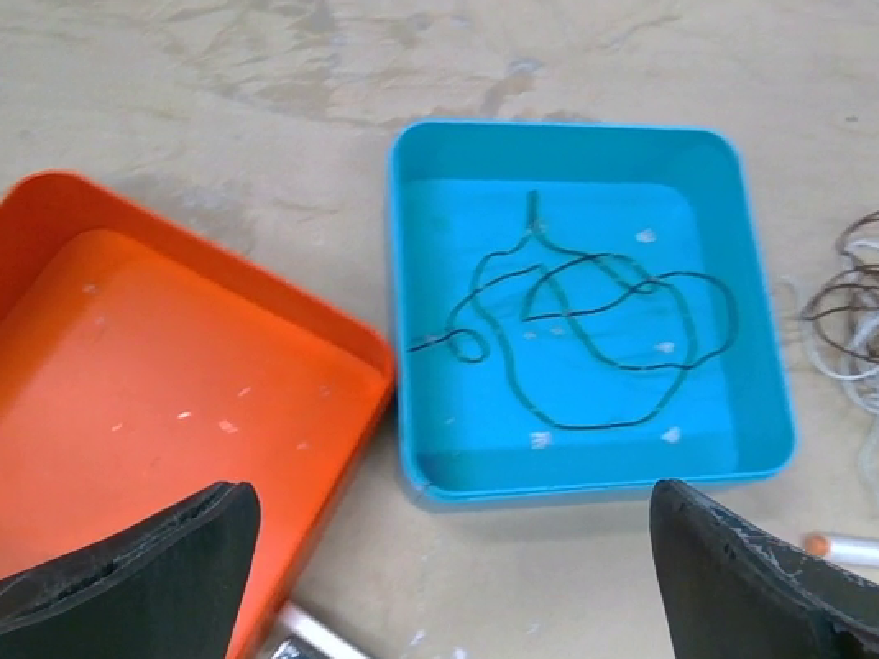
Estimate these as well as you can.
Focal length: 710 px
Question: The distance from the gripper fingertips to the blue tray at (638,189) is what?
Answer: 31.6 centimeters

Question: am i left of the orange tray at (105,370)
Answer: no

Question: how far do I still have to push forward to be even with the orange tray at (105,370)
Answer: 15.0 centimeters

